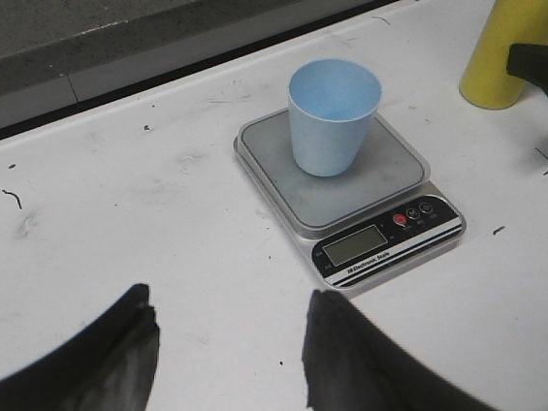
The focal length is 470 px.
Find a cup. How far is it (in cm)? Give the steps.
Pixel: (334, 94)
Opposite edges: (334, 59), (334, 174)
Size in the image = 174 − 59 = 115 px
Real size ≈ 9.9 cm
Depth = focal length × real size / size in the image = 470 × 9.9 / 115 = 40.5 cm
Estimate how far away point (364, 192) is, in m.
0.43
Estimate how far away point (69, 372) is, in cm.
7.8
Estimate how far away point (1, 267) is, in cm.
43.8
